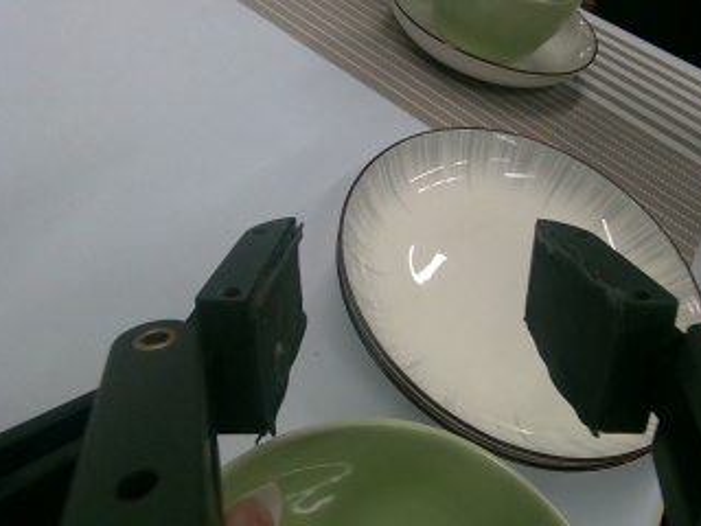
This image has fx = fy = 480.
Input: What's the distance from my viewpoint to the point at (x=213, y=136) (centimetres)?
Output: 28.6 cm
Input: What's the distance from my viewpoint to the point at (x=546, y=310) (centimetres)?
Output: 9.6 cm
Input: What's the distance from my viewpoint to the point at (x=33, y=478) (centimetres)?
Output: 6.6 cm
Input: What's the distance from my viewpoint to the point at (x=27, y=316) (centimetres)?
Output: 20.8 cm
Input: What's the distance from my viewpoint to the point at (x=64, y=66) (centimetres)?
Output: 30.1 cm
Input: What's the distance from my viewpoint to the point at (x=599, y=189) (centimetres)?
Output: 26.4 cm
